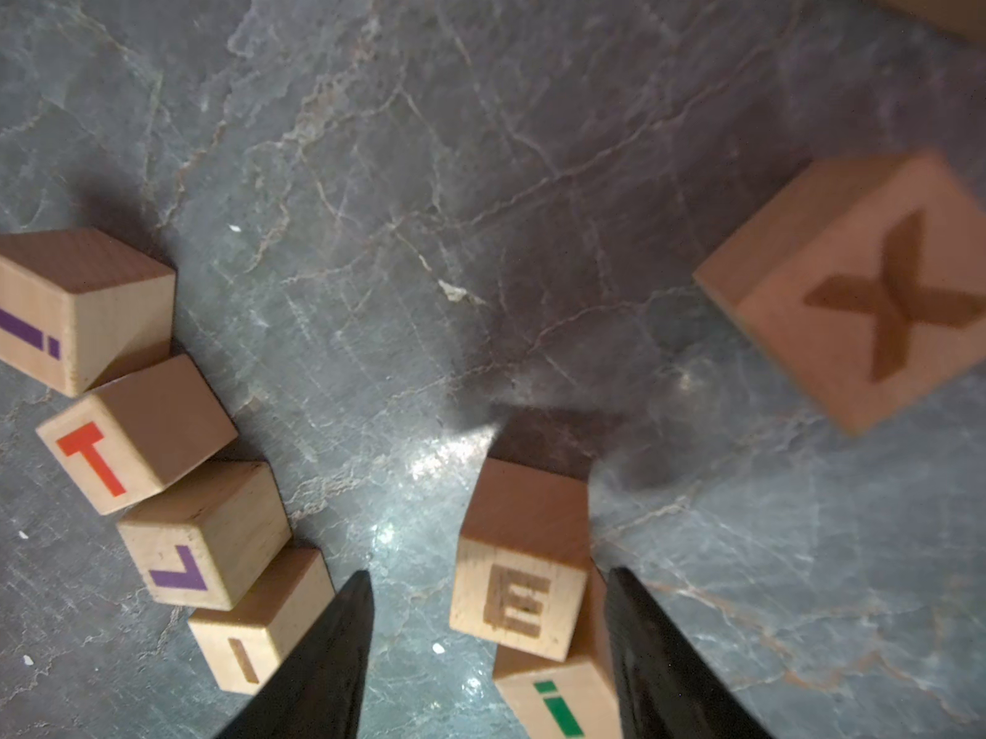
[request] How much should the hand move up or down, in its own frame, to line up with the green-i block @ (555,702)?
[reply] Down: 0.034 meters.
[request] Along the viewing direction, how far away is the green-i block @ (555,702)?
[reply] About 0.107 meters.
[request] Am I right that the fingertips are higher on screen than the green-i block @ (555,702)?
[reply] Yes.
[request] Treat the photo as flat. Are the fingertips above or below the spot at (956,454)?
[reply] Below.
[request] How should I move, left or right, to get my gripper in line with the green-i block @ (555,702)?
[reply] Right.
